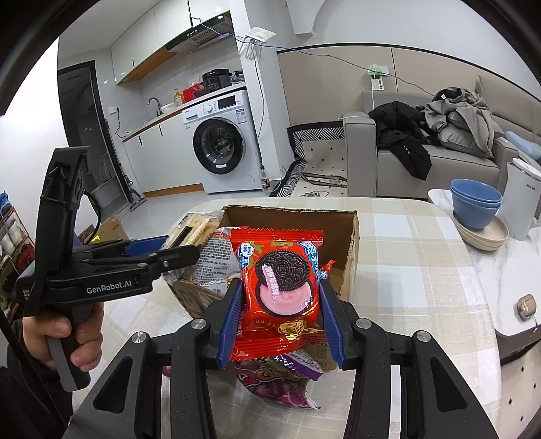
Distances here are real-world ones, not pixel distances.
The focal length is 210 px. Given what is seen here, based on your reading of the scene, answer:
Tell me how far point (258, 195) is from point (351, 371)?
179.7 cm

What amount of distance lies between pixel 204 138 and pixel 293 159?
3.595ft

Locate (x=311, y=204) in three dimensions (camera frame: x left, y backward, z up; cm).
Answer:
(-8.1, -52.7, 7.6)

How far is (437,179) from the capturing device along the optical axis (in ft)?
3.837

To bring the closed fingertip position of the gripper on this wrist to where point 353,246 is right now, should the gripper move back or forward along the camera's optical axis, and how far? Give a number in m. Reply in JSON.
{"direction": "forward", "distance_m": 0.087}

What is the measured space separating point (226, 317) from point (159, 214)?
250.0 cm

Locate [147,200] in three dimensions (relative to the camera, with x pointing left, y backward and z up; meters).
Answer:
(2.055, -2.698, 0.515)

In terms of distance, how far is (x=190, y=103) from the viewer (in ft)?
5.449

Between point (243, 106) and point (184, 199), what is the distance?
4.417ft

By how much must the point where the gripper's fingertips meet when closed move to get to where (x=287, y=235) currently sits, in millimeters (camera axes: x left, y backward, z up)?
(-4, -3, 36)

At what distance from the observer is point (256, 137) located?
167.4 cm

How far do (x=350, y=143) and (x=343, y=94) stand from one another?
1.181 meters

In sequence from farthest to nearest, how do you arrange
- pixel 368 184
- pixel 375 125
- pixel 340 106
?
pixel 340 106, pixel 368 184, pixel 375 125

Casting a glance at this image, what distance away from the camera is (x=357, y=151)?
126.6cm

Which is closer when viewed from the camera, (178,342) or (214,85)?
(178,342)

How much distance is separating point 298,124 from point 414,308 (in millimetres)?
2446

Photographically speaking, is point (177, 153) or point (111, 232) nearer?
point (111, 232)

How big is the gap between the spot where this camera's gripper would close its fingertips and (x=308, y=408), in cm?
15.1

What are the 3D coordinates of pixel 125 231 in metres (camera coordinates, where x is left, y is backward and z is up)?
(1.866, -1.986, 0.027)

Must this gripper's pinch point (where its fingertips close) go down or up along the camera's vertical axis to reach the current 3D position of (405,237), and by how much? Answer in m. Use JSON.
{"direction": "up", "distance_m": 0.030}

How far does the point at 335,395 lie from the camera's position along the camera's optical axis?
17.7 cm

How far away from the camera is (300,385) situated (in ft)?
0.529

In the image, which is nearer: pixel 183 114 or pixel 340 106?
pixel 183 114

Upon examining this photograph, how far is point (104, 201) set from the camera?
2810mm

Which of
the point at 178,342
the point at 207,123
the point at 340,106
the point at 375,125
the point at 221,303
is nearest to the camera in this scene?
the point at 178,342

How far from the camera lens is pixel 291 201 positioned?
57.2 centimetres

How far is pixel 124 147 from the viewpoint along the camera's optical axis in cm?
236.4
